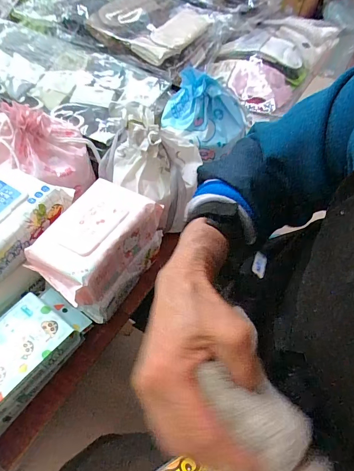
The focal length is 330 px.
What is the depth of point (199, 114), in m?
0.53
